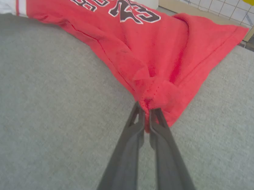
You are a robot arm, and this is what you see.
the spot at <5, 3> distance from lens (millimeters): 225
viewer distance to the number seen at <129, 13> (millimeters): 225
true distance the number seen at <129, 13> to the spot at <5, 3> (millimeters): 184
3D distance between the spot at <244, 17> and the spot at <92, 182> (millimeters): 773
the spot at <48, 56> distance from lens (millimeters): 219
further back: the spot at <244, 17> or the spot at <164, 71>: spot at <244, 17>
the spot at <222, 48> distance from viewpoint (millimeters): 194
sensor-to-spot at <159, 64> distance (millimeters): 173
